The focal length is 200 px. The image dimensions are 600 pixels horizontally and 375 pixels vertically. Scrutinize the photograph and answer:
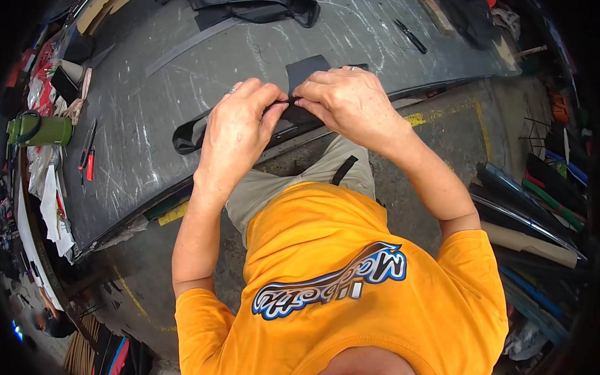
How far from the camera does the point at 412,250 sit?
0.267 m

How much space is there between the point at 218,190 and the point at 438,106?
5.323 feet

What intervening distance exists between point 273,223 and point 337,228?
11.4cm

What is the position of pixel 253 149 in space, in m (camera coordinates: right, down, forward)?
(-0.050, -0.042, 0.215)

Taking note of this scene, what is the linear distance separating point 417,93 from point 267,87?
1175 mm

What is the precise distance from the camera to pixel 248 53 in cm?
30.7

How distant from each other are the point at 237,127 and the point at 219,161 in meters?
0.042

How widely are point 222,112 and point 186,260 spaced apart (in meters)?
0.226

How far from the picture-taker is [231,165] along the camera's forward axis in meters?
0.208

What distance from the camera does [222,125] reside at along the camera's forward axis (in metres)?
0.192

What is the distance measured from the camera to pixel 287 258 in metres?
0.298

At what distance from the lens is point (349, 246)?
0.290 metres

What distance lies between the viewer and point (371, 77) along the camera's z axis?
199 millimetres

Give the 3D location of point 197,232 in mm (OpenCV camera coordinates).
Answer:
(-138, 60, 243)

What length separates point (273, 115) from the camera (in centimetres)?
23.6

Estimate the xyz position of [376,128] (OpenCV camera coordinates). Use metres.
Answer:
(0.086, -0.067, 0.210)

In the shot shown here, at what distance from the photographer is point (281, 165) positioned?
1224mm
